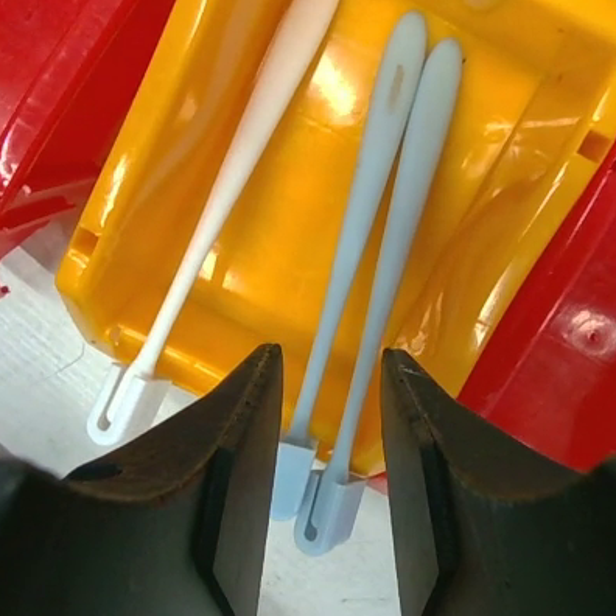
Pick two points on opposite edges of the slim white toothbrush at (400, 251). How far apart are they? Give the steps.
Real size ~ 18.7 cm
Opposite edges: (315, 554), (458, 47)
Size in the image = sqrt((458 - 315)**2 + (554 - 47)**2) = 527 px
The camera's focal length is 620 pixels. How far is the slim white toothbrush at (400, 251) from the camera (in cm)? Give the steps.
Depth = focal length * real size / size in the image = 620 * 18.7 / 527 = 22.0 cm
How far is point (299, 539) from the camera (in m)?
0.210
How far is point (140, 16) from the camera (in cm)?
16.7
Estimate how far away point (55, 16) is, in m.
0.232
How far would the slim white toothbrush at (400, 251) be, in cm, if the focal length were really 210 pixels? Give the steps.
Depth = focal length * real size / size in the image = 210 * 18.7 / 527 = 7.5 cm
